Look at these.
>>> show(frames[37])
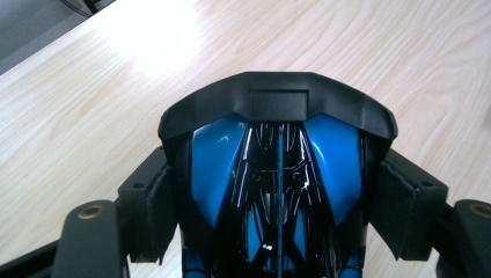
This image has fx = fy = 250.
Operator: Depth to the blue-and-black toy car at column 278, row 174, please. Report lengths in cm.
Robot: Around 7.1 cm.
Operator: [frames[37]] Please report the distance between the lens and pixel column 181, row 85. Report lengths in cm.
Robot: Depth: 24.8 cm.
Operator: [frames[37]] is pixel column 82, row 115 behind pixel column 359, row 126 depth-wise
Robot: yep
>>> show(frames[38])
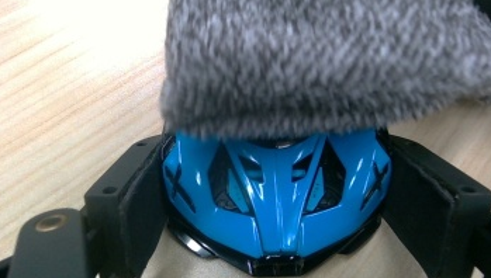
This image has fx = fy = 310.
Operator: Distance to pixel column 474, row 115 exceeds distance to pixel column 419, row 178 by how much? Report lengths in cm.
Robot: Looks like 5.2 cm.
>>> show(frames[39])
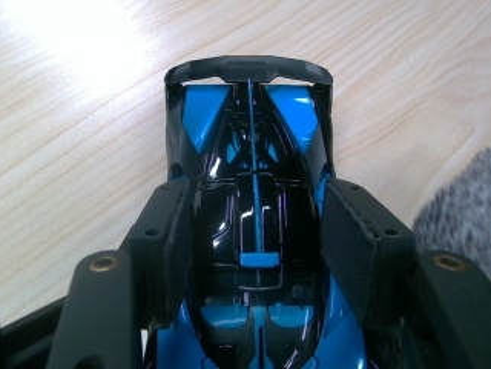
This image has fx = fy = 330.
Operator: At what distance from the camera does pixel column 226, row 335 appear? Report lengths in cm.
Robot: It's 8.4 cm away.
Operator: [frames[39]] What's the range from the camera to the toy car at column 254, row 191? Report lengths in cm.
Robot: 9.5 cm, roughly.
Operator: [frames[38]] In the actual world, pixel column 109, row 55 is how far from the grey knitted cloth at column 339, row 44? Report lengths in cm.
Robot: The distance is about 11.3 cm.
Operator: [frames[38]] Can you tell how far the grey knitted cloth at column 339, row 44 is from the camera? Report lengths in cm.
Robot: Around 6.1 cm.
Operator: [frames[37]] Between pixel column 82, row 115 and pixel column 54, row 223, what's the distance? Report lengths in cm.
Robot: Around 9.9 cm.
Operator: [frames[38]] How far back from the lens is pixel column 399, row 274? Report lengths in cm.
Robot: Maybe 9.4 cm.
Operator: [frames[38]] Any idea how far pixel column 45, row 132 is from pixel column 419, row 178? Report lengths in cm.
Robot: 12.8 cm or so.
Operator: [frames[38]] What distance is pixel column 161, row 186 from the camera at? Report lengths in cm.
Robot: Its depth is about 8.0 cm.
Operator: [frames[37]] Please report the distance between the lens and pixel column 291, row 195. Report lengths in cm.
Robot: 7.2 cm or so.
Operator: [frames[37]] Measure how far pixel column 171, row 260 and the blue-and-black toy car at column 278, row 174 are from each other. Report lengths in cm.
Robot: Best guess: 15.0 cm.
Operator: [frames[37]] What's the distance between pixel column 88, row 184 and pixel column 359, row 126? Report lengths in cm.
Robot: Around 22.0 cm.
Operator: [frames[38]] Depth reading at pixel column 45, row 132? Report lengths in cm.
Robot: Somewhere near 11.7 cm.
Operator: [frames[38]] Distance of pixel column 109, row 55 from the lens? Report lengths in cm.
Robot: That's 13.7 cm.
